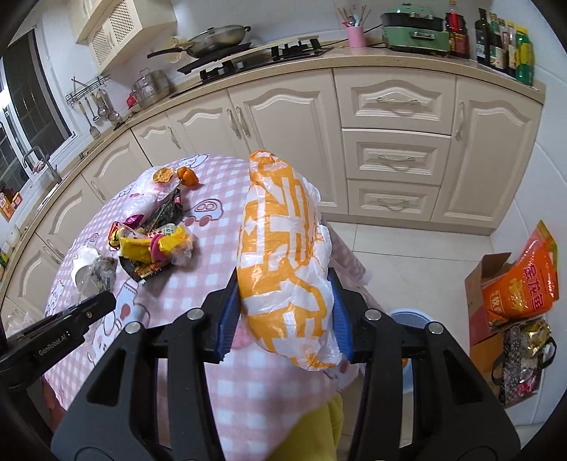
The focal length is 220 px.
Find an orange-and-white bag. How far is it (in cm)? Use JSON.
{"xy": [284, 247], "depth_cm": 10.4}
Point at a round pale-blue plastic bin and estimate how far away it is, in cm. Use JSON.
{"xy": [412, 317], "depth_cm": 50.9}
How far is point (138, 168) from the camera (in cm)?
113.8
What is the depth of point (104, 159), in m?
0.905
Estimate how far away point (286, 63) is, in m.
0.585
